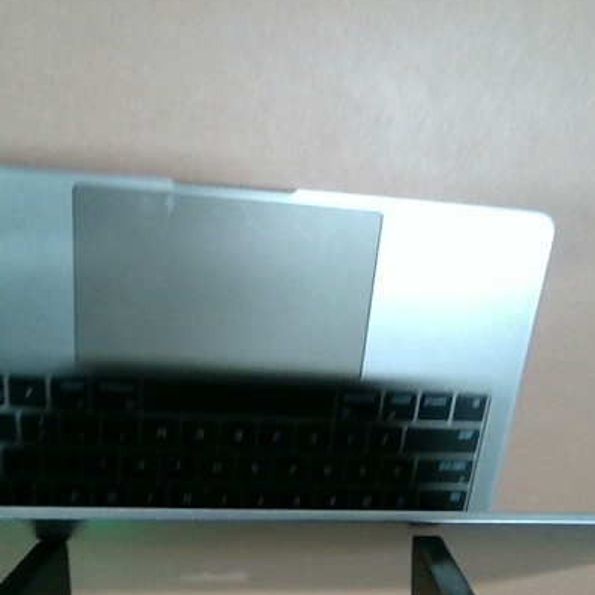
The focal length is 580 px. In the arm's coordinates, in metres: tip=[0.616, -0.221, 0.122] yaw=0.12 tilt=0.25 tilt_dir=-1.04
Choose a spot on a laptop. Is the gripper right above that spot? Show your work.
Laptop: at (123, 346)
Where the gripper would land: (243, 539)
Offset right in the image ≈ -0.049 m
Offset up in the image ≈ 0.021 m
Image right, in the arm's axes = (cos(yaw), sin(yaw)) = (cos(0.12), sin(0.12)) = (0.993, 0.120)
Image up, in the arm's axes = (-sin(yaw), cos(yaw)) = (-0.120, 0.993)
Move = offset right · image right + offset up · image up = -0.049 · (0.993, 0.120) + 0.021 · (-0.120, 0.993) = (-0.051, 0.015) m
Goal = tip + move = (0.616, -0.221) + (-0.051, 0.015) = (0.565, -0.206) m
Distance to move = √((-0.051)² + 0.015²) = 0.053 m
Lined up (within 0.02 m)? 0.053 ≥ 0.02, so no
